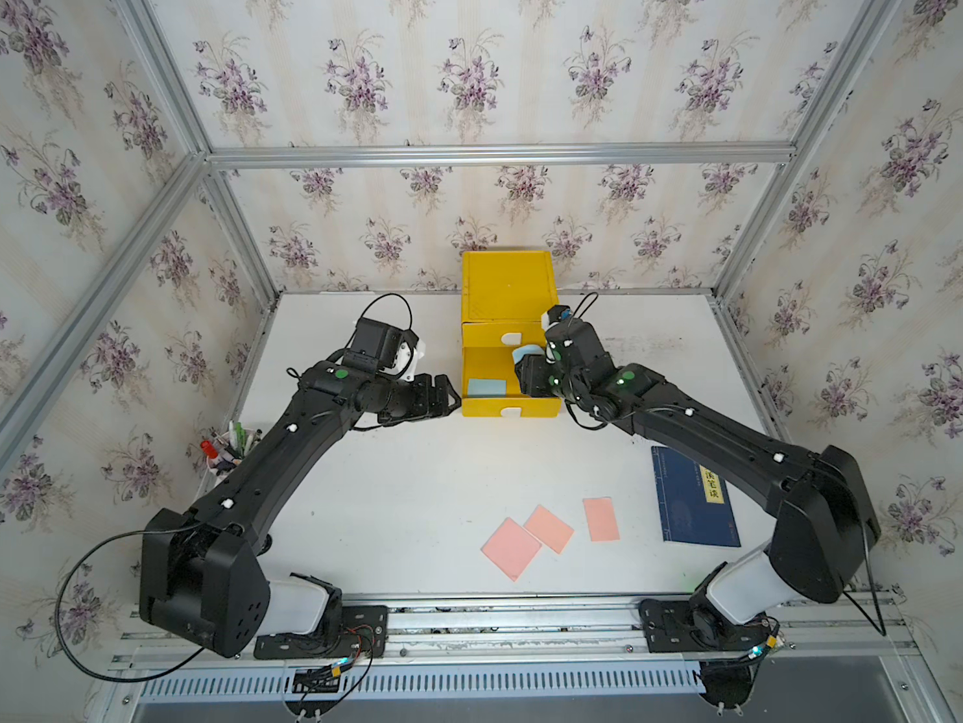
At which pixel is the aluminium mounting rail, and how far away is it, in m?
(426, 633), 0.759 m
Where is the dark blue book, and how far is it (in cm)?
(688, 516), 86.0 cm
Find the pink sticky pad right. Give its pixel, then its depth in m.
(600, 516), 0.877 m
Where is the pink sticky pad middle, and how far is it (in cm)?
(545, 526), 86.6 cm
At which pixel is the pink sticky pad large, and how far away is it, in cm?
(511, 547), 83.8 cm
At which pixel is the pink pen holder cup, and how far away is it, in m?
(221, 450), 0.834 m
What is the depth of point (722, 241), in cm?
116.6
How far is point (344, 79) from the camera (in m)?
0.875
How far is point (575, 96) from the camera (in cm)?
91.3
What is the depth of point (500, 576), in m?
0.810
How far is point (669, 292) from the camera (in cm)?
127.4
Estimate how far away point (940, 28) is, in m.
0.709
